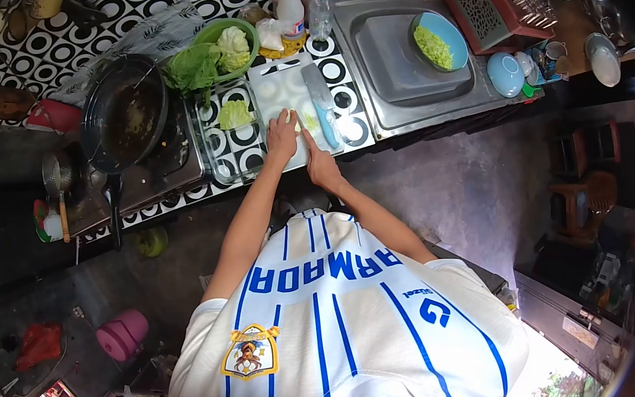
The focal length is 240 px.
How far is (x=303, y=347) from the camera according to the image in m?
0.21

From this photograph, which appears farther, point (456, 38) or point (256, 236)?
point (456, 38)

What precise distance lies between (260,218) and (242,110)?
35.7 centimetres

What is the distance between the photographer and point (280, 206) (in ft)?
4.81

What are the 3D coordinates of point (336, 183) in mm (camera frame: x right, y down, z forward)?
(43, -34, 559)

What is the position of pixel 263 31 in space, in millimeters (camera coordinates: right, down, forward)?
(-143, -465, 542)

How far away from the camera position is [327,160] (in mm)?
602

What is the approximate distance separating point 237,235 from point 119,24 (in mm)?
647

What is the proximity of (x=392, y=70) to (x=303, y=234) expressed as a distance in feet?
1.77

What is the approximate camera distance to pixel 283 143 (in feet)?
1.86

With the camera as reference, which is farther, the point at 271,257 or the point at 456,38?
the point at 456,38

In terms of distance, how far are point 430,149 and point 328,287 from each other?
1.59 meters

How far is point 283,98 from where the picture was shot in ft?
2.16

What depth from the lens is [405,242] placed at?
44.8 centimetres

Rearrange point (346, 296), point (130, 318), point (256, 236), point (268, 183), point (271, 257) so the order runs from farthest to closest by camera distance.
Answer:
point (130, 318)
point (268, 183)
point (256, 236)
point (271, 257)
point (346, 296)

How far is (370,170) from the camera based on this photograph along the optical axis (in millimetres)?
1547

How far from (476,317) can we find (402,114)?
2.103ft

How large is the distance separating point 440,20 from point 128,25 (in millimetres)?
919

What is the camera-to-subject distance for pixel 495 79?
2.216 ft

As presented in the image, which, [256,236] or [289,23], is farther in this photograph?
[289,23]

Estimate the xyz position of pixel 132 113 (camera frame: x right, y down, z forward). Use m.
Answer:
(-0.503, -0.231, 0.484)

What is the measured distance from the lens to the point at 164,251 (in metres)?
1.43

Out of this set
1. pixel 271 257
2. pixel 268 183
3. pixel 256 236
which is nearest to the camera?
pixel 271 257
